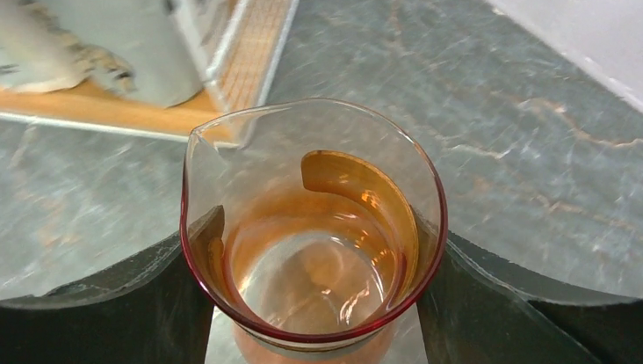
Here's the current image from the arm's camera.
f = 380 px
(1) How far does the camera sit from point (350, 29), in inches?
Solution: 13.1
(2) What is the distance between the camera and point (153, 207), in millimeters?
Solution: 271
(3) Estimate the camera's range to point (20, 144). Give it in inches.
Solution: 11.9
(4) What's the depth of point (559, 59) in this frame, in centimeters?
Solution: 30.4
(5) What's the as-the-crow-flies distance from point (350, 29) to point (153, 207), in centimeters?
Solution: 22.2
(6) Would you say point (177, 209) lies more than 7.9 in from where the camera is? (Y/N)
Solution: Y
